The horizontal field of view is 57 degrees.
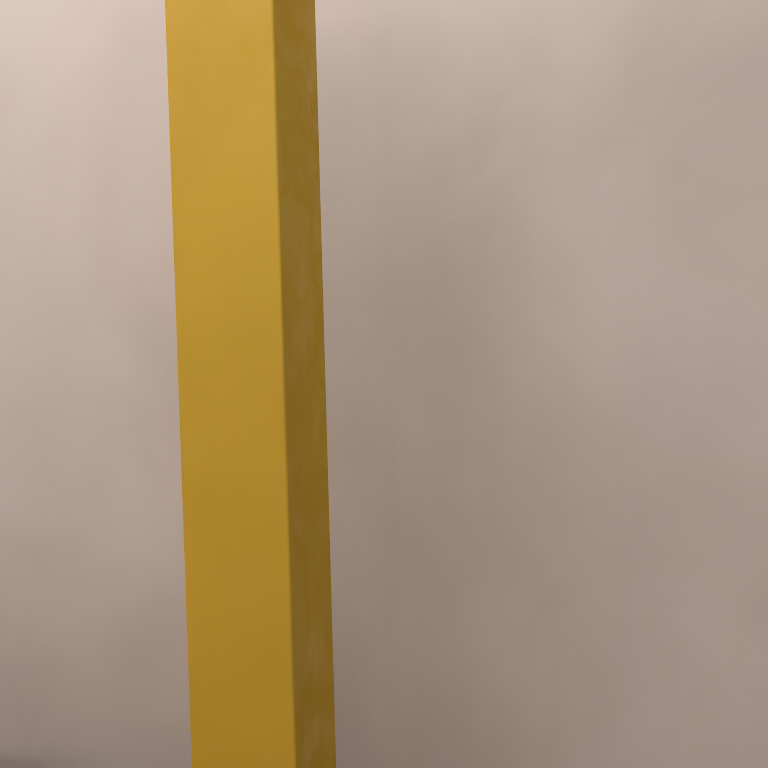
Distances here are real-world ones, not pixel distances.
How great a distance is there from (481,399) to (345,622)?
10.09 inches

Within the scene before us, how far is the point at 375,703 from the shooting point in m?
0.677

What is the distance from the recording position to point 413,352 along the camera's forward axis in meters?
0.653

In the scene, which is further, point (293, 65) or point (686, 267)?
point (686, 267)

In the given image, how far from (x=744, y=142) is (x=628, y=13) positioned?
147 mm

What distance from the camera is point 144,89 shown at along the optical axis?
2.354ft

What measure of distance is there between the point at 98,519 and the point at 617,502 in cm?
53.2

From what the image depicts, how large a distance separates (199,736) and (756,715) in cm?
45.4

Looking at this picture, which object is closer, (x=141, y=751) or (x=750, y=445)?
(x=750, y=445)

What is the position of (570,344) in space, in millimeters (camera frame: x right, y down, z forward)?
(164, -35, 615)

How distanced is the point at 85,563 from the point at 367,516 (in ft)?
1.075

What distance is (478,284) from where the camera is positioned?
63.5 centimetres

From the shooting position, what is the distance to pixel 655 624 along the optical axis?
1.987 ft

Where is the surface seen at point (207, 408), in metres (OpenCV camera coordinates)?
(-0.121, 0.017, 0.478)

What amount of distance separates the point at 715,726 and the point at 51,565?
2.227 ft

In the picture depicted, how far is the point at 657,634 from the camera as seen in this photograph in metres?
0.605

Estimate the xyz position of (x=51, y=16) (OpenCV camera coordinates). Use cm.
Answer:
(-35.4, -39.1, 74.4)

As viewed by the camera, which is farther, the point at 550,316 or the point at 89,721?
the point at 89,721

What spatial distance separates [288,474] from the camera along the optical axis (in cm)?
46.6

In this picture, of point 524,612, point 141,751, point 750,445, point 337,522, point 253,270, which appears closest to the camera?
point 253,270

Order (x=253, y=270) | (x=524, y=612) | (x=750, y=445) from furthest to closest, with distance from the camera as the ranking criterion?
(x=524, y=612)
(x=750, y=445)
(x=253, y=270)

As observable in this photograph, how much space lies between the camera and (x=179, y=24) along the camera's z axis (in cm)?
47.2

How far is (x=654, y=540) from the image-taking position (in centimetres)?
60.3
